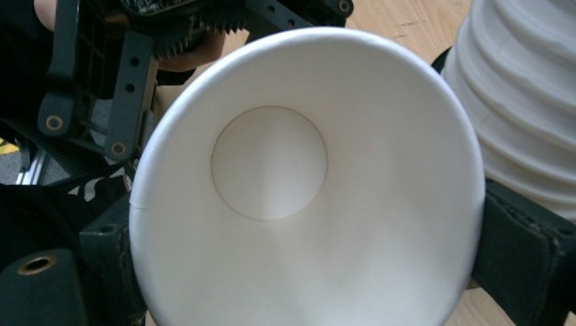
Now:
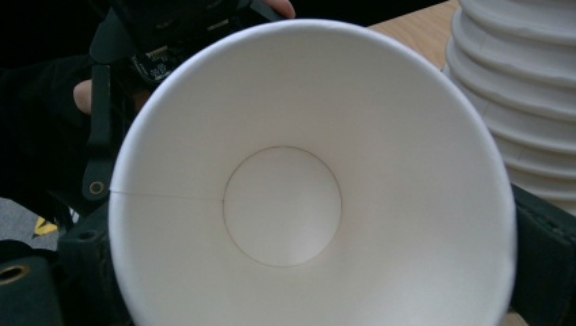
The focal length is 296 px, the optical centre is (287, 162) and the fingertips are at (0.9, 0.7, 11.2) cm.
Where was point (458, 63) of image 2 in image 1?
[468, 57]
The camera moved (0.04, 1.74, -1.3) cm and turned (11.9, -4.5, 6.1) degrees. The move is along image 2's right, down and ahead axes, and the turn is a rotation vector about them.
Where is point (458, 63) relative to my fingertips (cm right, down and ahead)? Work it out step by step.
Match in image 1: (468, 57)
Lens distortion: small
With the camera's turn undone = (468, 57) rotated by (-11.9, 4.5, -6.1) degrees = (481, 99)
Disparity in y = 99 − 63 = 36 px
Pixels from centre = 99 − 162 = -63 px
Depth = (focal length × move down − pixels from centre × move ahead) / disparity = (296 × 1.74 − (-63) × (-1.3)) / 36 = (515.04 − 81.9) / 36 = 433.14 / 36 = 12.0 cm
Right of the camera = (x − centre x) × depth / focal length = (458 − 287) × 12.0 / 296 = 6.9 cm
Down from the camera = (y − centre y) × depth / focal length = (63 − 162) × 12.0 / 296 = -4.0 cm
Offset = (right, down, depth) − fingertips = (6.9, -4.0, 12.0) − (0.9, 0.7, 11.2) = (6.0, -4.7, 0.8) cm
Would closing now pinch that exact spot? no
